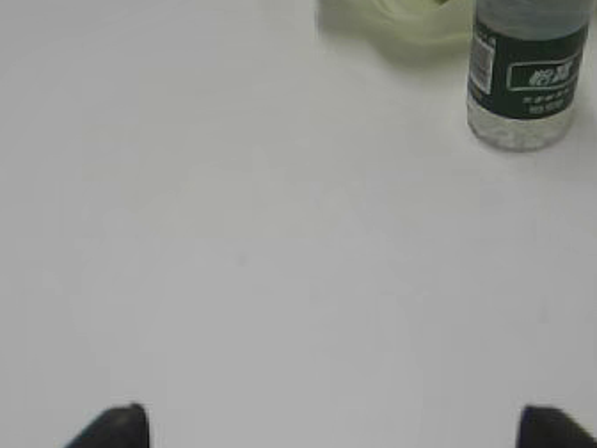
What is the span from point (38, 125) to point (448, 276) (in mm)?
271

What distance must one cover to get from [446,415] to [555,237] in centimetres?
11.8

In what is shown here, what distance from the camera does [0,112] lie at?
55.1 centimetres

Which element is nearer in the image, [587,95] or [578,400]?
[578,400]

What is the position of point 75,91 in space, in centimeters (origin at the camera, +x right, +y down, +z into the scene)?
(-14.1, -8.4, 55.8)

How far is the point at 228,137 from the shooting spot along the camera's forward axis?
1.698ft

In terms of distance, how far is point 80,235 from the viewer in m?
0.47

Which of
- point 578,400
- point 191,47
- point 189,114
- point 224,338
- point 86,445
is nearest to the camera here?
point 86,445

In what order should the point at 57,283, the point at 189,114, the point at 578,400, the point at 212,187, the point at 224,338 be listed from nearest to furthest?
the point at 578,400 < the point at 224,338 < the point at 57,283 < the point at 212,187 < the point at 189,114

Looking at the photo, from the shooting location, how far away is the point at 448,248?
44.6cm

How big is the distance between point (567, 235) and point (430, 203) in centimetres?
7.2

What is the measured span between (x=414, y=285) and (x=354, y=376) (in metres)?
0.06

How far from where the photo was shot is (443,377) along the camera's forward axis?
395mm

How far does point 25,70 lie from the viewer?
578 mm

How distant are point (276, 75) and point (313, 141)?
0.07 m

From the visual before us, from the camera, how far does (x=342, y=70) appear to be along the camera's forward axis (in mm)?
549

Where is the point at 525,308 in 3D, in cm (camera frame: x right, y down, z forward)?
(10.8, 4.0, 41.7)

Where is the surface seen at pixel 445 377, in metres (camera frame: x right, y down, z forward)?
(0.067, 0.070, 0.395)

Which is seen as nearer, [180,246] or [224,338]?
[224,338]

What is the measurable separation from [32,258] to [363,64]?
23.3 cm

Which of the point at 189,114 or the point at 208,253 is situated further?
the point at 189,114

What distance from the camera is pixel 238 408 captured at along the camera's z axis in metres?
0.40

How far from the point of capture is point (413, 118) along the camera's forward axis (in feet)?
1.69
